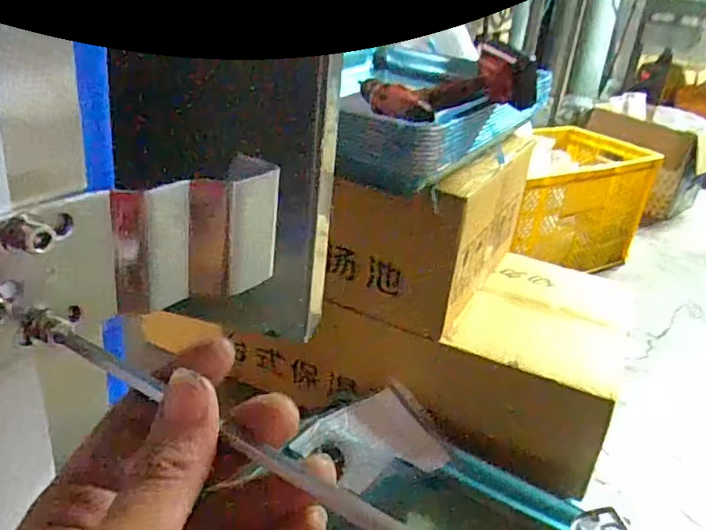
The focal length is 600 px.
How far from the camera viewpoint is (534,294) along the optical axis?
1113mm

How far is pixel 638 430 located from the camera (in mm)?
1080

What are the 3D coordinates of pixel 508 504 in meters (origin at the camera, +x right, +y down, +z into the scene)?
(0.220, 0.337, 0.840)

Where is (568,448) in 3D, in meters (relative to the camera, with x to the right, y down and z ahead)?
(0.312, 0.266, 0.859)

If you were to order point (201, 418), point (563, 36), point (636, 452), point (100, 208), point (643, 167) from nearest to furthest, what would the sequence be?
point (201, 418)
point (100, 208)
point (636, 452)
point (643, 167)
point (563, 36)

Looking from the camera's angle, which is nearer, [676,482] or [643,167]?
[676,482]

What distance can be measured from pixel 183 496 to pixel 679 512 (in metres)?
1.032

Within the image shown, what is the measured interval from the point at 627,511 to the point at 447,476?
36.5cm

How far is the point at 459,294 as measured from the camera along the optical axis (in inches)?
35.29

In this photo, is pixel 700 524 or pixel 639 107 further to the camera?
pixel 639 107

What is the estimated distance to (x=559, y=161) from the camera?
1733 mm

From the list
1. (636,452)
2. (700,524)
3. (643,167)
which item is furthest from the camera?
(643,167)

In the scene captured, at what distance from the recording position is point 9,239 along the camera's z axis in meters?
0.204

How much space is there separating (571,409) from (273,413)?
75.3 cm

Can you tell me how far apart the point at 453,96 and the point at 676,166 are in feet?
5.313

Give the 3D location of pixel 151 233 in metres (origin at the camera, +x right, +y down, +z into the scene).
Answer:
(-0.082, -0.013, 0.246)

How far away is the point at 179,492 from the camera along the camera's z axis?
6.74 inches

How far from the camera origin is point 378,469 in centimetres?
86.6

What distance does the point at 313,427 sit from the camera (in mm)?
867

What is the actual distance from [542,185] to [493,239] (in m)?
0.449

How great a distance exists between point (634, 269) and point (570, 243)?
28.9 centimetres

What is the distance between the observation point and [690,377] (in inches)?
47.89

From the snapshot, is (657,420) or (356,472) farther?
(657,420)
